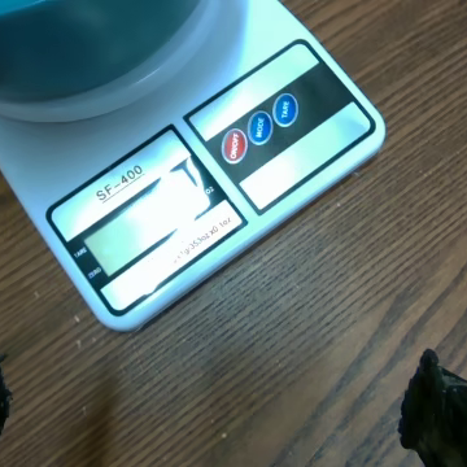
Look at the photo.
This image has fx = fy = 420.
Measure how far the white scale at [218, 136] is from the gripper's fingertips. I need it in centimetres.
approximately 12 cm

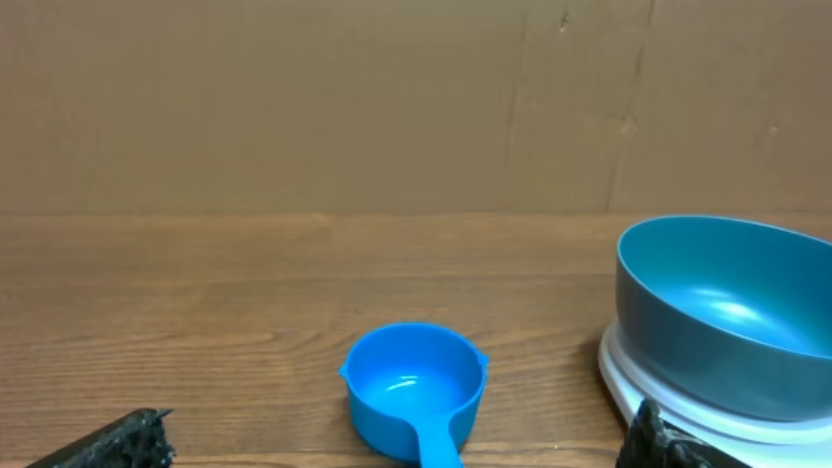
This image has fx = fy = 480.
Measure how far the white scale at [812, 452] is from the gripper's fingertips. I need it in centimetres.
approximately 30 cm

